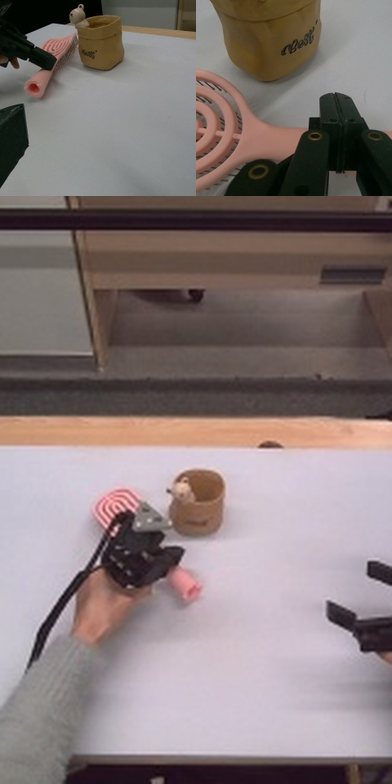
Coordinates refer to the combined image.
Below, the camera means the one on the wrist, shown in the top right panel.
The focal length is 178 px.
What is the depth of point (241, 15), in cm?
10.3
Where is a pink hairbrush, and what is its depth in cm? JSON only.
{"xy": [203, 135], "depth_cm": 10.2}
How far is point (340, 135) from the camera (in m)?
0.079
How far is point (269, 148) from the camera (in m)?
0.105
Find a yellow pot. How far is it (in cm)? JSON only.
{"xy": [269, 37], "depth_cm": 11.6}
